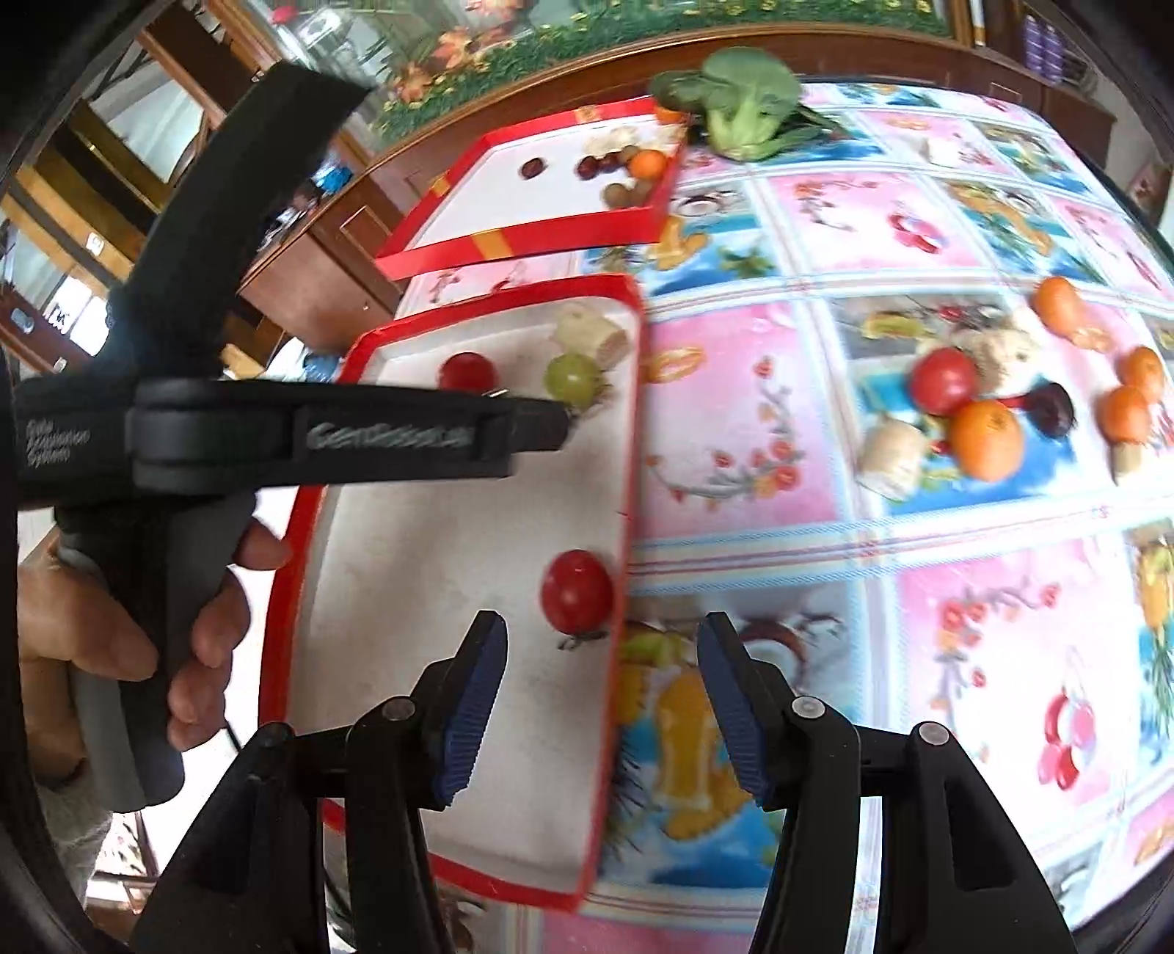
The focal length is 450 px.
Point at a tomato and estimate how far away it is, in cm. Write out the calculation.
Location: (577, 584)
Opposite edges: (577, 550), (577, 635)
Apparent span = 635 - 550 = 85 px
True span ≈ 3.3 cm
Distance = focal length * true span / apparent span = 450 * 3.3 / 85 = 17.5 cm
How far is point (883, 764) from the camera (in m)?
0.061
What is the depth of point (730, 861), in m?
0.130
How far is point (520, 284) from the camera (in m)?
0.298
